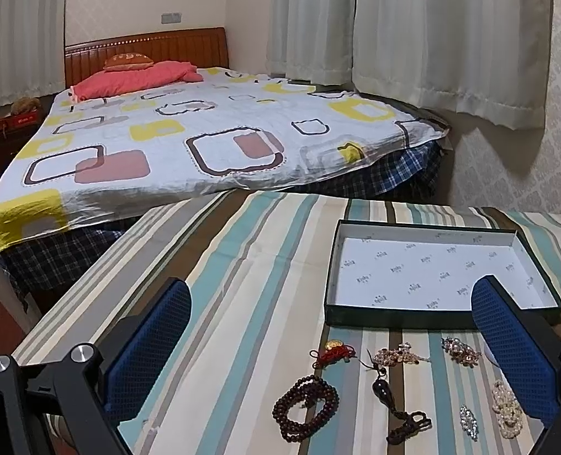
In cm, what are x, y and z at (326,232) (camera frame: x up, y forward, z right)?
(-0.9, 60.4, 8.1)

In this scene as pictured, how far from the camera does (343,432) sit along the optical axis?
0.942 feet

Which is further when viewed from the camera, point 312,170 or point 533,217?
point 312,170

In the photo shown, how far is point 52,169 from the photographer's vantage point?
0.74 meters

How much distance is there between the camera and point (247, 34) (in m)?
2.35

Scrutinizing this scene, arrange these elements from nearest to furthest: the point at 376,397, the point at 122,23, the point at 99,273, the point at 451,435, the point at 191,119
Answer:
the point at 451,435 → the point at 376,397 → the point at 99,273 → the point at 191,119 → the point at 122,23

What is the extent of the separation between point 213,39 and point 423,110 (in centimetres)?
209.2

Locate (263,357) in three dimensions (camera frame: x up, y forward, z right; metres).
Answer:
(-0.152, 0.378, -0.024)

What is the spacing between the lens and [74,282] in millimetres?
706

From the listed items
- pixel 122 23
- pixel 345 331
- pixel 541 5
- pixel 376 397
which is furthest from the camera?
pixel 122 23

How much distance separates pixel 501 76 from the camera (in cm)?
81.0

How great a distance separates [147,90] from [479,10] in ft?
6.12

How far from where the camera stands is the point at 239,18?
236.0cm

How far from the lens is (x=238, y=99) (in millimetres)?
1452

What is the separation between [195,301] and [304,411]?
221mm

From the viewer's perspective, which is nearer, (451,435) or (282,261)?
(451,435)

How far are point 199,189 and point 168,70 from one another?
1.72 m

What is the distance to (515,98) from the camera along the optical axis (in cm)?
79.0

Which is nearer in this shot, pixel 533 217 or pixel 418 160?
pixel 533 217

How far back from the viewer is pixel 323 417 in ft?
0.99

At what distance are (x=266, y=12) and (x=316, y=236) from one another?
6.909ft

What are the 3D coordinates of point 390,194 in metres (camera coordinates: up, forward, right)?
(0.108, 1.112, 0.373)

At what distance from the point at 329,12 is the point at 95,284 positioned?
1430 millimetres
